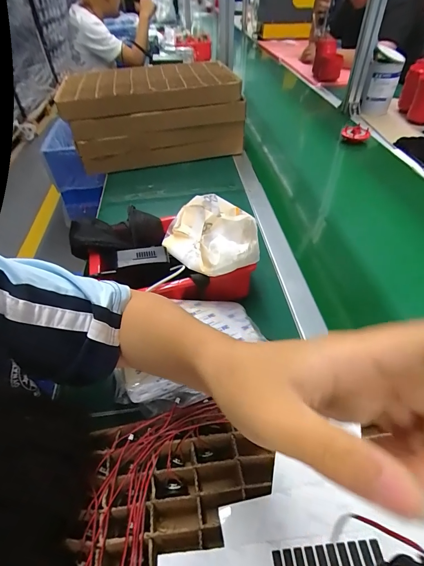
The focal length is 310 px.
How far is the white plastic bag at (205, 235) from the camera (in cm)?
48.0
